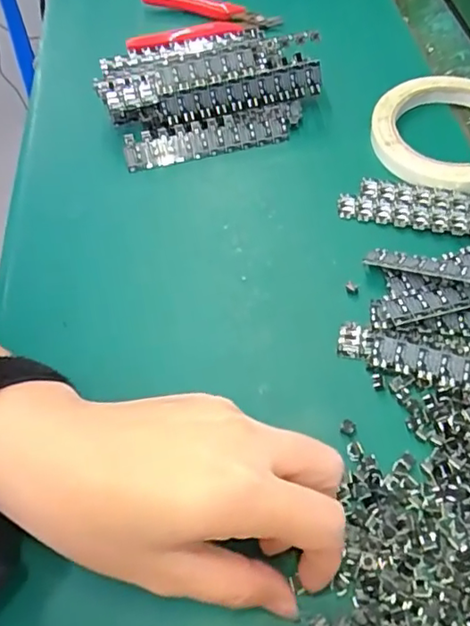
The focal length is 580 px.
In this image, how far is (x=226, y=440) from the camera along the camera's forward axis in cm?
21.1

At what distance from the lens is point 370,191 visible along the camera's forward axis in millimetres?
348

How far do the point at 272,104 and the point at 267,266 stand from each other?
0.12 m

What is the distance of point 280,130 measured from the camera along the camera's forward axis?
383 millimetres

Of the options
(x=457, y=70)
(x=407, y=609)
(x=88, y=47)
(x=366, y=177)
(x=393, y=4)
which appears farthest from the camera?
(x=88, y=47)

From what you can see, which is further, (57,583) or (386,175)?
(386,175)

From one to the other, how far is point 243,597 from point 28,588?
9.5cm

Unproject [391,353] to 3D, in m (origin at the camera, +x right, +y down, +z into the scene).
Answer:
(0.077, 0.019, 0.282)

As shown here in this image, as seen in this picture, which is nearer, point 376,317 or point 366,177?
point 376,317

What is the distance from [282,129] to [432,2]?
0.22 m

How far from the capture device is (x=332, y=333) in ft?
0.99

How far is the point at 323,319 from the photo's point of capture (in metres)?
0.31

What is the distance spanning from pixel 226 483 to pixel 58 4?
66.1cm

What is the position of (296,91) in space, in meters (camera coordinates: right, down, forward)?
(0.042, -0.152, 0.379)

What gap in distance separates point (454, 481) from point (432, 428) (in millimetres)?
24

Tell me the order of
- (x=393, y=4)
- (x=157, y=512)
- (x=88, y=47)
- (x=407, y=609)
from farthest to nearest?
(x=88, y=47), (x=393, y=4), (x=407, y=609), (x=157, y=512)

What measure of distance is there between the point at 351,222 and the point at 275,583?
0.20 meters

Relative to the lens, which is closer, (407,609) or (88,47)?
(407,609)

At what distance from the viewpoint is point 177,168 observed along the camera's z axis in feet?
1.25

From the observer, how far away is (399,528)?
9.51 inches

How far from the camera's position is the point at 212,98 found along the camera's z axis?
0.37 meters

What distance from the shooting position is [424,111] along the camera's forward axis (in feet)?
1.28

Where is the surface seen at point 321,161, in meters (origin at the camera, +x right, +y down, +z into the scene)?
(0.057, -0.100, 0.367)
